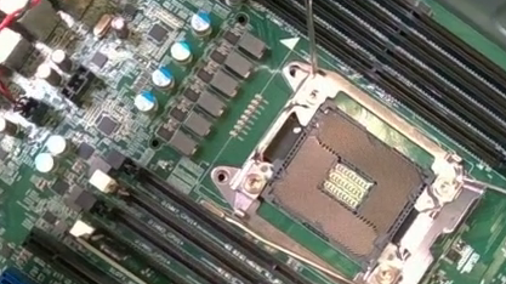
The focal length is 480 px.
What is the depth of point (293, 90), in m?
0.213
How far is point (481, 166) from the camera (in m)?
0.216
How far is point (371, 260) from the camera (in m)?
0.211
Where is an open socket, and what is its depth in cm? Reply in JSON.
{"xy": [350, 176], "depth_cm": 21.4}
